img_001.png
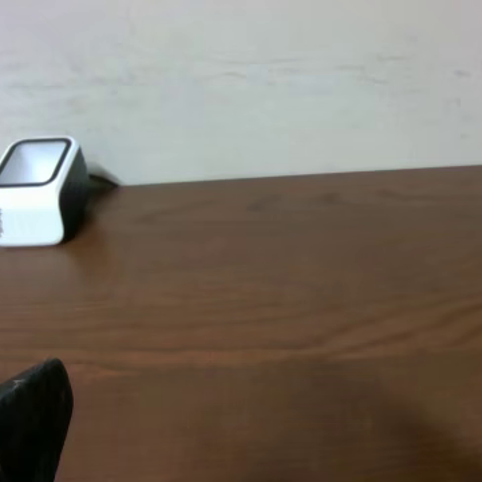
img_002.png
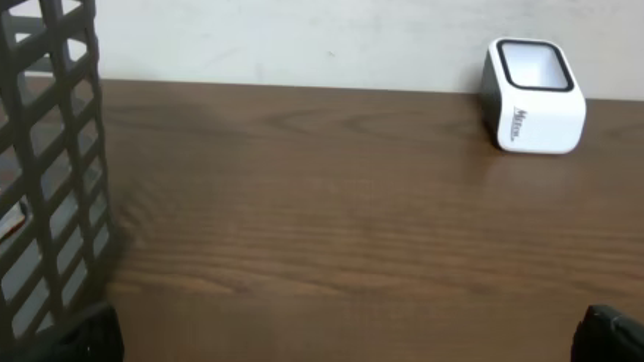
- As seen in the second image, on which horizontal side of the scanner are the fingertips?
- left
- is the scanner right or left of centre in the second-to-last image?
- left
